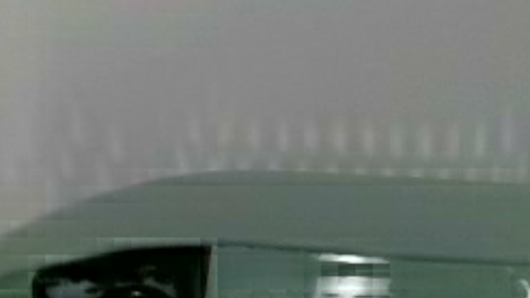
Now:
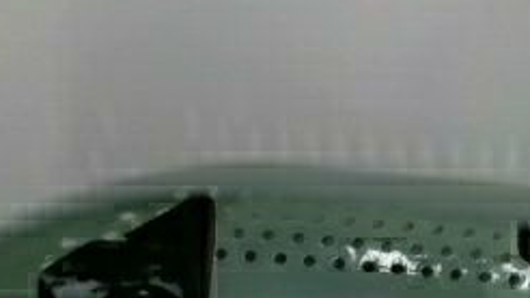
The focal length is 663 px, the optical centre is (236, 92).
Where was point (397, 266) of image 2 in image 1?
out of view
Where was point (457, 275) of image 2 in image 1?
out of view
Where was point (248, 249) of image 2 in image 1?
out of view
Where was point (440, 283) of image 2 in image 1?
out of view
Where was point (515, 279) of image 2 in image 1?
out of view
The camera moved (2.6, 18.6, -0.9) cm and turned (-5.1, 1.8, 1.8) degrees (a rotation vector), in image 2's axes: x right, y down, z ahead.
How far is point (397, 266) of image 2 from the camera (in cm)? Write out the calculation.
Same point in image 1: out of view, so can't triangulate
Estimated depth ≈ 18.2 cm
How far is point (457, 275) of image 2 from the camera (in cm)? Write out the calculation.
Same point in image 1: out of view, so can't triangulate
Estimated depth ≈ 18.1 cm
